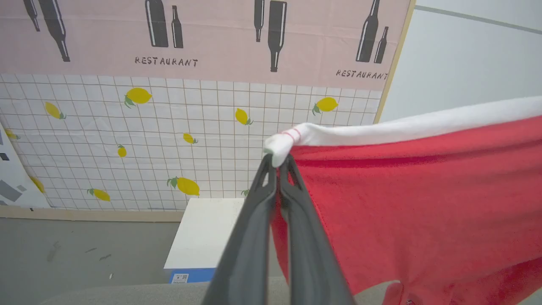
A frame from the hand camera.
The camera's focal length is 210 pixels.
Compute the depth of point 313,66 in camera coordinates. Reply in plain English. It's about 58.7 cm away.
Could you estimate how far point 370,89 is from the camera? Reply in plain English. It's 62.9 cm away.
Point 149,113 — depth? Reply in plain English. It's 61.2 cm away.
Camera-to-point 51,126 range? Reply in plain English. Looks like 60.3 cm.
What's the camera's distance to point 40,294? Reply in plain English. It's about 57.3 cm away.
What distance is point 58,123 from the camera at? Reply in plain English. Looks like 60.1 cm.
